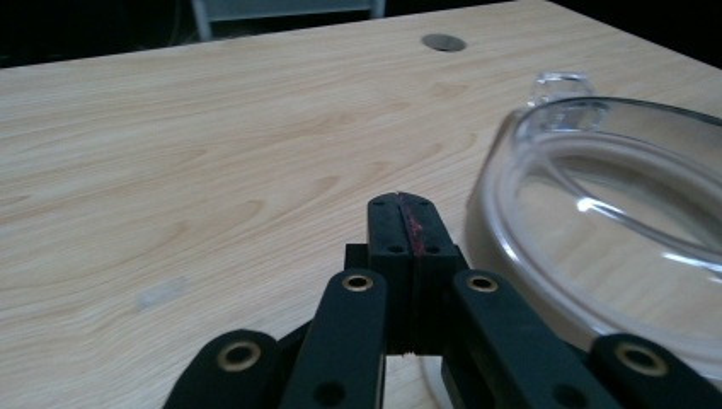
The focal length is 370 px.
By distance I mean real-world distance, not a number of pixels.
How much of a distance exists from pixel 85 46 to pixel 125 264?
1.385m

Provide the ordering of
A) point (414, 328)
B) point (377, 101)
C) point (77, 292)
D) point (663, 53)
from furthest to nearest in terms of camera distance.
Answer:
point (663, 53) > point (377, 101) > point (77, 292) > point (414, 328)

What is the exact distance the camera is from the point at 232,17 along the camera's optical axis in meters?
1.377

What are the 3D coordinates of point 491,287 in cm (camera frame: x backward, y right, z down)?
(-7.3, 2.6, 1.6)

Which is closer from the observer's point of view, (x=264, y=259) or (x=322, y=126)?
(x=264, y=259)

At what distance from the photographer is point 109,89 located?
0.954 ft

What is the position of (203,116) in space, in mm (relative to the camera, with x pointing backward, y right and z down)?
(-274, -117, -66)

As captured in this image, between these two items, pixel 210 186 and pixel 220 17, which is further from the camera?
pixel 220 17

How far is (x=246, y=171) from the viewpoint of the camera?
23.5 centimetres

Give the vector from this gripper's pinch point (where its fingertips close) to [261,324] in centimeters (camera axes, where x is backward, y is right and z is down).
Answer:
(-5.1, -5.4, 4.6)

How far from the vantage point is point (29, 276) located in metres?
0.174

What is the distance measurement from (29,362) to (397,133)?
234 millimetres

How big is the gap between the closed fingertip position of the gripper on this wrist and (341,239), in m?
0.091

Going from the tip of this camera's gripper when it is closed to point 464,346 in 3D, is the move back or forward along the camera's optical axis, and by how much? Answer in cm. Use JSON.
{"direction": "back", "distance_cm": 4.4}

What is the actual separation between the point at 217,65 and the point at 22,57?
1413mm

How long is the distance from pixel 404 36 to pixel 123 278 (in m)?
0.357

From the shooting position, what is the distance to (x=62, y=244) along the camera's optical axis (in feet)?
0.615

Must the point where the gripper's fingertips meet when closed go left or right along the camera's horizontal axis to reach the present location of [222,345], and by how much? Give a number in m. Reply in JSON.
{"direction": "left", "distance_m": 0.031}

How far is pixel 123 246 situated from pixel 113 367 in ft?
0.212

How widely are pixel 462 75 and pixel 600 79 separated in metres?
0.143

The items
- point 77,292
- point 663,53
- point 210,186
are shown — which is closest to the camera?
point 77,292

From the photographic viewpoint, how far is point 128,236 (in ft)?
0.634

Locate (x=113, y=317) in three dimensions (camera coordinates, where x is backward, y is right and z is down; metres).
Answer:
(-0.162, -0.110, 0.050)

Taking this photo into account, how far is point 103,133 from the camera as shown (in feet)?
0.827

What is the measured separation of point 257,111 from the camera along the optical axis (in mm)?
283

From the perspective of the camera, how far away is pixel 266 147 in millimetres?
253
